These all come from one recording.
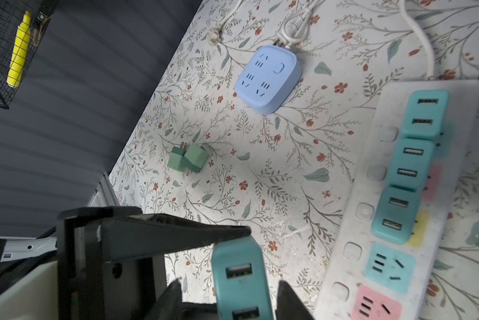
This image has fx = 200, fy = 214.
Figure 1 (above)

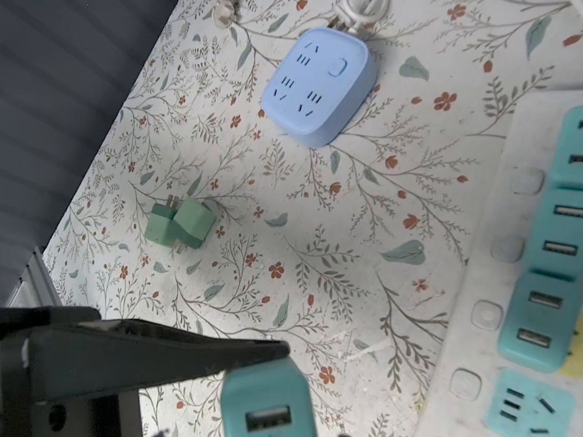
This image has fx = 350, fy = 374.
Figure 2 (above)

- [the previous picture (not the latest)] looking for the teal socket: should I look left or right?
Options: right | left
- right
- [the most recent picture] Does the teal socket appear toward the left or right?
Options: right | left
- right
